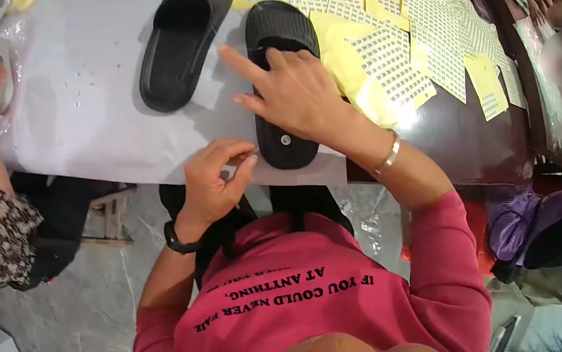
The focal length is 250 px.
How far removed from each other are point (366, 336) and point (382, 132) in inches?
8.18

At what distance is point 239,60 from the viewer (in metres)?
0.258

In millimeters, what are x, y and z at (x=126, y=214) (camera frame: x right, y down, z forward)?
(-751, 195, 1037)

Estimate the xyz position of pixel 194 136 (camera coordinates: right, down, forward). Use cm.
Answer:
(-11.7, -5.3, 32.0)

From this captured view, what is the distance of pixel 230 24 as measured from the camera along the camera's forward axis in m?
0.338

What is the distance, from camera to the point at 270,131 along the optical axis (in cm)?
32.5

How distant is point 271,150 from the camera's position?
0.332 metres

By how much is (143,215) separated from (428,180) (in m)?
1.161

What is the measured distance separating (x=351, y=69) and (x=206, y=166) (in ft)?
0.881

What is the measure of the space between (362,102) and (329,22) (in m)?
0.155

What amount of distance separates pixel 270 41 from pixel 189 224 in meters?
0.254

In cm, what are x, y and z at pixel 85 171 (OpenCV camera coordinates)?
(-30.8, -0.7, 30.3)

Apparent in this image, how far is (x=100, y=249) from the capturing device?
3.283 ft

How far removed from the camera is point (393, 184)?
10.98 inches

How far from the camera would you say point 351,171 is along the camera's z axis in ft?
1.141

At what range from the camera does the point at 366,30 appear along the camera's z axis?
370 mm

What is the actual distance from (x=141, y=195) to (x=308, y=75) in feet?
3.549

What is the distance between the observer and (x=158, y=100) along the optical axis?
0.983 ft
